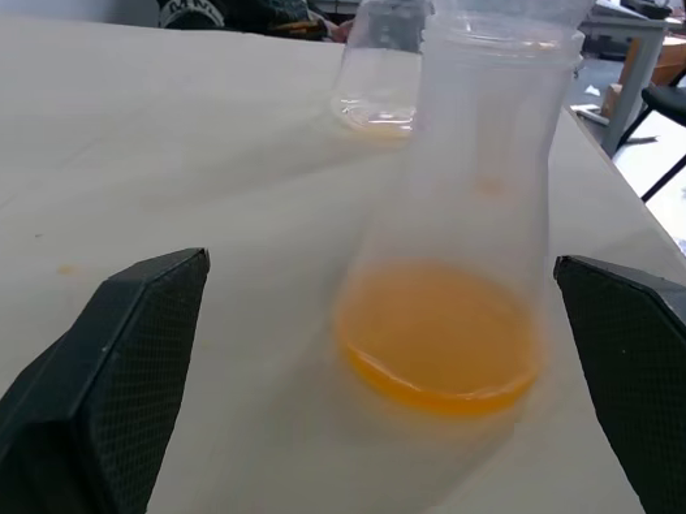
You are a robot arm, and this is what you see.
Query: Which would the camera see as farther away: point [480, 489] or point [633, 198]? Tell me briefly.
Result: It's point [633, 198].
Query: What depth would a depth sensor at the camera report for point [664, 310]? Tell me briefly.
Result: Around 0.070 metres.
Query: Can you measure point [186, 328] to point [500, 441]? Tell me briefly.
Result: ~0.125 metres
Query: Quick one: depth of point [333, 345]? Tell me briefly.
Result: About 0.199 metres.
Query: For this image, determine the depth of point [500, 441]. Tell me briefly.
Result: Roughly 0.172 metres from the viewpoint.
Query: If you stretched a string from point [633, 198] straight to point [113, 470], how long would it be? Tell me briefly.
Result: Around 0.365 metres.
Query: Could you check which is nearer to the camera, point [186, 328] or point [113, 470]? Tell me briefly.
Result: Looks like point [113, 470].
